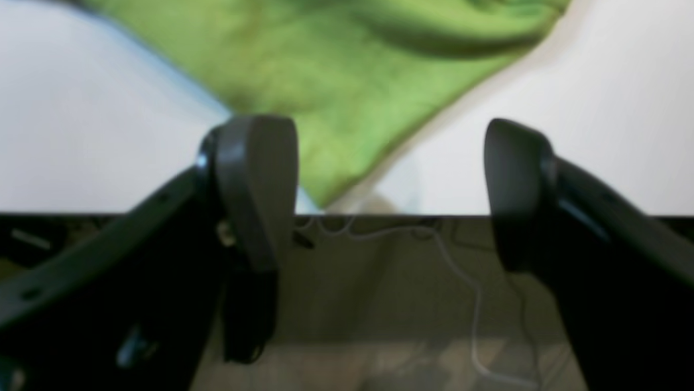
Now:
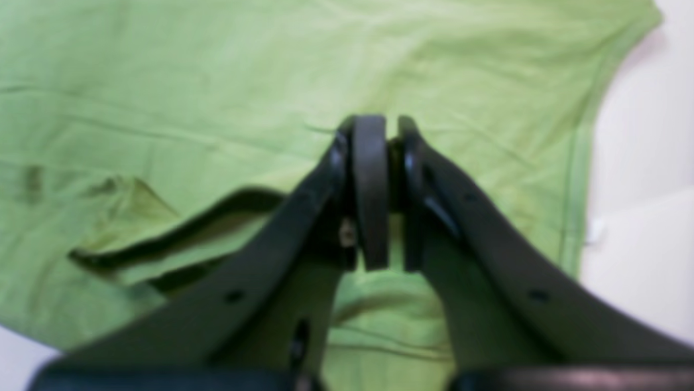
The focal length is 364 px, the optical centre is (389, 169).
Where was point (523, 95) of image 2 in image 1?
out of view
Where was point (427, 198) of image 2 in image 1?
on the gripper
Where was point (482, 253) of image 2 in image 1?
on the gripper
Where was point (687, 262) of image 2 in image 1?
out of view
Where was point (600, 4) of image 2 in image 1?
out of view
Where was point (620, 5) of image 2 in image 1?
out of view
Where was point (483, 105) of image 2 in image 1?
out of view
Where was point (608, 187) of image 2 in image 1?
out of view
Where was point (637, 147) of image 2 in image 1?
out of view
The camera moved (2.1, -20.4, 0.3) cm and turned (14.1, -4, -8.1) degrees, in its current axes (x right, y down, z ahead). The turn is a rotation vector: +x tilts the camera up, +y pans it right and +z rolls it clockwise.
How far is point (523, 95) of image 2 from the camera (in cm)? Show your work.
In image 1: out of view, so can't triangulate
Estimated depth ≈ 18.6 cm
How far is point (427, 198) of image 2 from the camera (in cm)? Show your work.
In image 1: it moves with the camera, so can't triangulate
Estimated depth ≈ 8.9 cm
